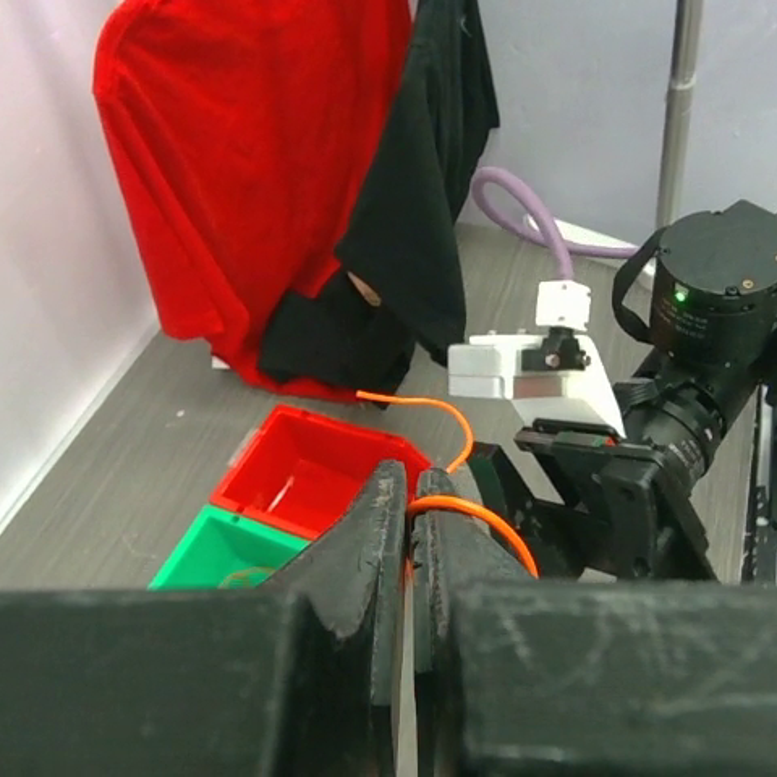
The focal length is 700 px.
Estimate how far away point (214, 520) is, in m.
0.609
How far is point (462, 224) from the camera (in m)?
0.953
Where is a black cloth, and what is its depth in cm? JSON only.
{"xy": [395, 250], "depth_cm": 51.7}
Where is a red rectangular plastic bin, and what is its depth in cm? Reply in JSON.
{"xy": [309, 457], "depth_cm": 71.1}
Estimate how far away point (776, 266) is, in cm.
30.1
